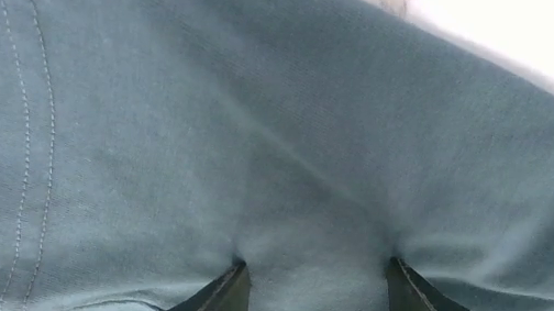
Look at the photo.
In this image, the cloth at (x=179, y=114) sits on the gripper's left.
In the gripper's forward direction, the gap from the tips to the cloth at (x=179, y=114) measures 1.5 cm.
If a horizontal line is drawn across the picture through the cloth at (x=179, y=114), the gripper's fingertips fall below it.
